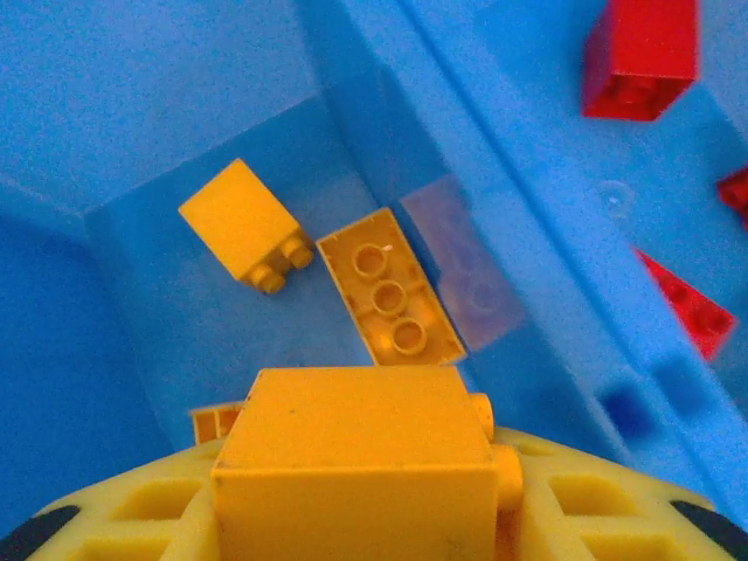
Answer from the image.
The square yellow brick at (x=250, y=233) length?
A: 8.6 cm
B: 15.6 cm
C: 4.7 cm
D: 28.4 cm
C
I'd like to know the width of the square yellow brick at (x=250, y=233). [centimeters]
3.2 cm
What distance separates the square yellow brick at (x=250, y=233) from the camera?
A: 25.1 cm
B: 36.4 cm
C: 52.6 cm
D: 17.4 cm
D
